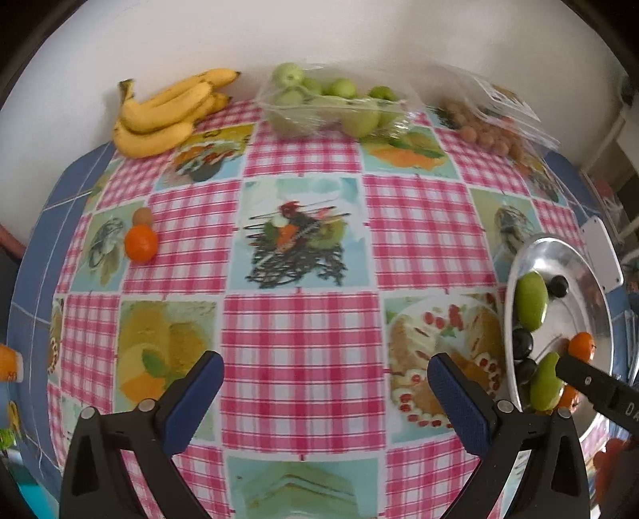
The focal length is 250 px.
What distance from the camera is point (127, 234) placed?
0.173 metres

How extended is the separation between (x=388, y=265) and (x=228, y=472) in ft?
0.695

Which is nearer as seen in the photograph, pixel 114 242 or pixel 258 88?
pixel 114 242

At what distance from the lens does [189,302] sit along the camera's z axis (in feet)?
0.604

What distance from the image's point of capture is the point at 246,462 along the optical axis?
0.139m

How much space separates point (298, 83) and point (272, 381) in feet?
1.090

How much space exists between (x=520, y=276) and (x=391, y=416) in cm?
16.8

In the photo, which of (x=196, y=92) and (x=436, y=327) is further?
(x=196, y=92)

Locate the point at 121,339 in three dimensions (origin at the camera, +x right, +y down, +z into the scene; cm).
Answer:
(-19.1, 5.6, 16.9)

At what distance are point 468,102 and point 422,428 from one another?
14.09 inches

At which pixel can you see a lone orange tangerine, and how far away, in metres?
(141,244), 0.176 metres

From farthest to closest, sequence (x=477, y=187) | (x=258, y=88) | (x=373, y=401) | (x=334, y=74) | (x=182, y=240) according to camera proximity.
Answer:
(x=258, y=88) > (x=334, y=74) > (x=477, y=187) > (x=182, y=240) > (x=373, y=401)

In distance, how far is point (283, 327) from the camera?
17.8 centimetres

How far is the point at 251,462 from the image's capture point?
0.139 metres

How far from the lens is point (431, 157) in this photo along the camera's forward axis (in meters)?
0.244

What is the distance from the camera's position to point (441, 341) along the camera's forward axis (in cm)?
17.4

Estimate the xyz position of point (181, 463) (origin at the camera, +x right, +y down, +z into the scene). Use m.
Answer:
(-0.116, 0.149, 0.132)

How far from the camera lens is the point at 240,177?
0.230 m
